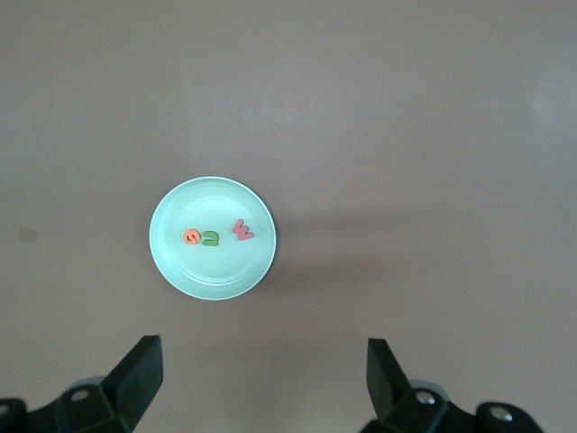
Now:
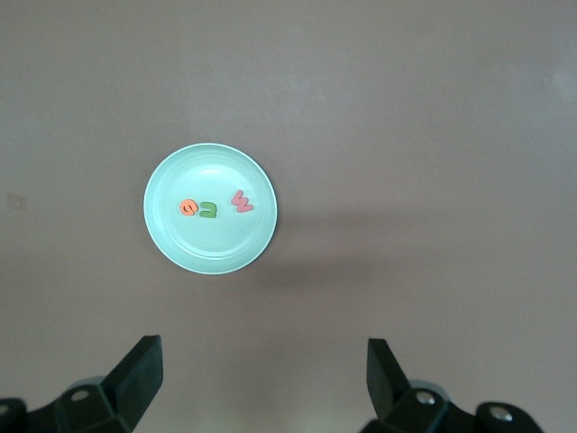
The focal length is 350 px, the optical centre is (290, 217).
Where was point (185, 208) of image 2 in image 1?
[188, 237]
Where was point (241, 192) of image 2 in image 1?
[241, 221]
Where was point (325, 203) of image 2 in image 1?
[321, 229]
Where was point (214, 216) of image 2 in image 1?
[216, 244]
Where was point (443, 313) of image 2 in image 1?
[437, 331]
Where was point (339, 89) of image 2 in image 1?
[332, 122]
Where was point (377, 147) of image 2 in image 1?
[369, 175]
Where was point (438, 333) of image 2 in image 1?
[434, 350]
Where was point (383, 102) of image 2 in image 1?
[373, 133]
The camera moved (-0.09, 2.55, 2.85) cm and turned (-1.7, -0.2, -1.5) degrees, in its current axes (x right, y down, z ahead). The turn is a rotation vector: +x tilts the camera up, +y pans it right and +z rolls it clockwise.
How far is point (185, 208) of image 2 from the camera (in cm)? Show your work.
Match in image 1: (188, 237)
Lens distortion: small
With the camera's turn undone = (188, 237) rotated by (1.7, 0.2, 1.5) degrees = (189, 224)
Parallax in y = 224 - 208 = 16 px
Pixels from centre = 224 - 217 = 7 px
Depth = (focal length · move down - pixels from centre · move ahead) / parallax = (350 · 2.55 - 7 · 2.85) / 16 = (892.5 - 19.95) / 16 = 872.55 / 16 = 54.5 cm
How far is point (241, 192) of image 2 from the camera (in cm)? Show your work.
Match in image 1: (241, 221)
Lens distortion: small
With the camera's turn undone = (241, 221) rotated by (1.7, 0.2, 1.5) degrees = (242, 209)
Parallax in y = 209 - 192 = 17 px
Pixels from centre = 209 - 217 = -8 px
Depth = (focal length · move down - pixels from centre · move ahead) / parallax = (350 · 2.55 - (-8) · 2.85) / 17 = (892.5 - (-22.8)) / 17 = 915.3 / 17 = 53.8 cm
